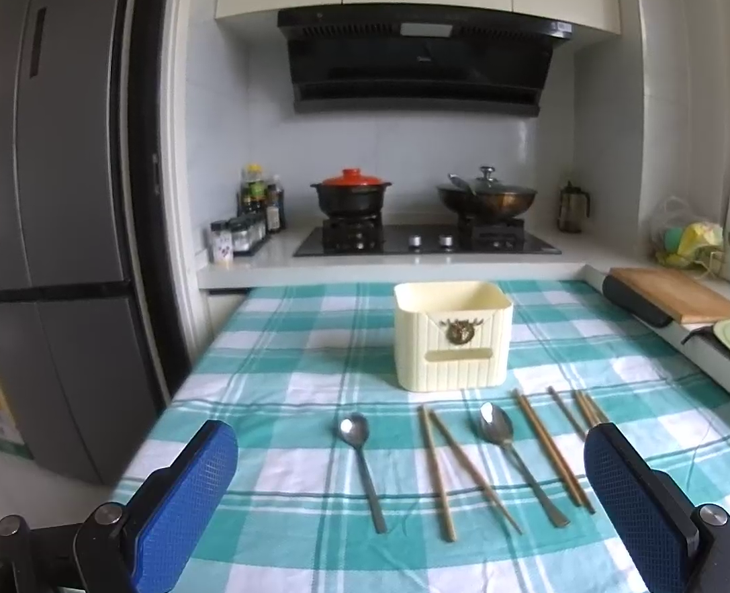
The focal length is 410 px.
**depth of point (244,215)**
Roughly 124.7 cm.

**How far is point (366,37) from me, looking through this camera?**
Estimated at 114.8 cm.

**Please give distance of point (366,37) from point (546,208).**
94.5 cm or so.

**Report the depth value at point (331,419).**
That's 53.3 cm.

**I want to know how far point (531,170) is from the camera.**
Point (531,170) sits about 147.7 cm away.

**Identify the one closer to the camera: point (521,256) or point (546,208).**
That's point (521,256).

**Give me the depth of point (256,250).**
Roughly 119.4 cm.

